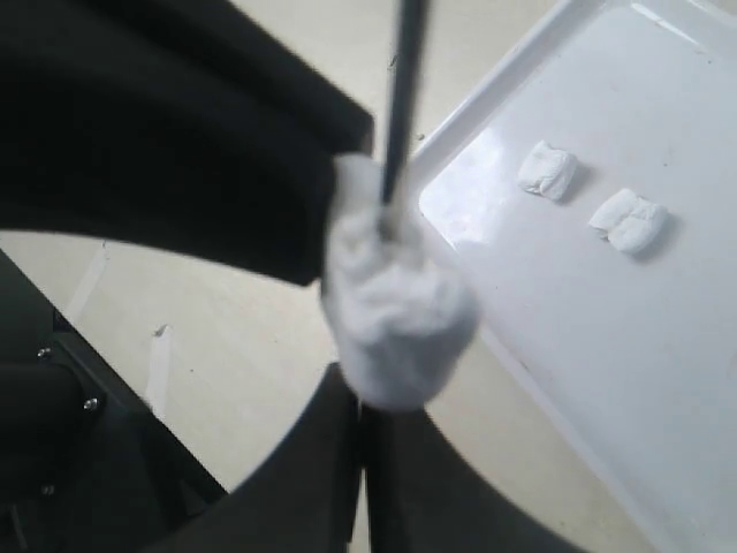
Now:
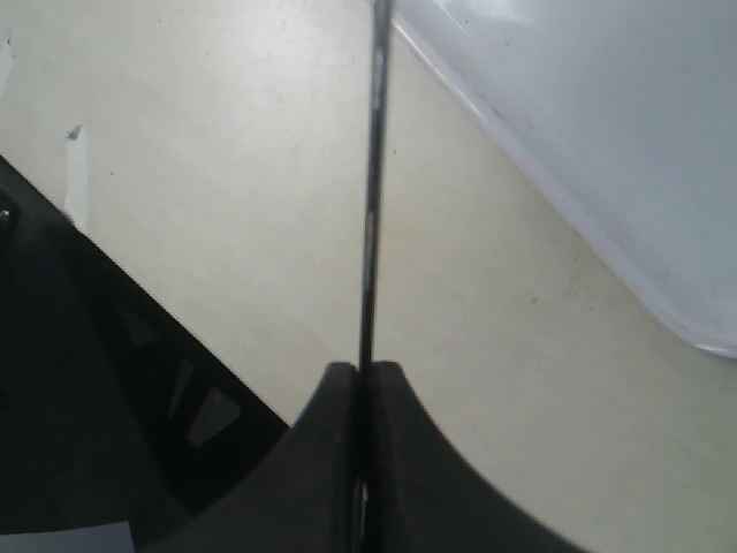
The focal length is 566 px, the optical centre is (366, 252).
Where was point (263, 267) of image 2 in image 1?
hidden
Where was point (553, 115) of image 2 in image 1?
[568, 373]
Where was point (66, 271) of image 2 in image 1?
[143, 454]
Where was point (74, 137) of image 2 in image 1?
[159, 335]
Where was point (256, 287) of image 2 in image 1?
hidden
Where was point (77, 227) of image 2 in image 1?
[155, 414]
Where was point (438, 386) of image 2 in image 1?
out of view
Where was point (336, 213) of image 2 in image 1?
hidden
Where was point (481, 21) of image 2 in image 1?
[509, 291]
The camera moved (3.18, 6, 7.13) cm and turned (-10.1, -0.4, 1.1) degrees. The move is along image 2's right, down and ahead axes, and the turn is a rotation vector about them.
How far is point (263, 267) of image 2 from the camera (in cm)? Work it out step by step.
In image 1: hidden, so can't triangulate
Estimated depth ≈ 28.2 cm
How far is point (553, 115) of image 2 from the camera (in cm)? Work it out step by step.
In image 1: (568, 373)
Lens distortion: small
With the camera's turn undone = (568, 373) rotated by (10.1, 0.4, -1.1) degrees = (569, 268)
Parallax in y = 268 - 115 = 153 px
Pixels from centre = 268 - 252 = 16 px
Depth = (focal length · move down - pixels from centre · move ahead) / parallax = (566 · 6 - 16 · 7.13) / 153 = (3396 - 114.08) / 153 = 3281.92 / 153 = 21.5 cm
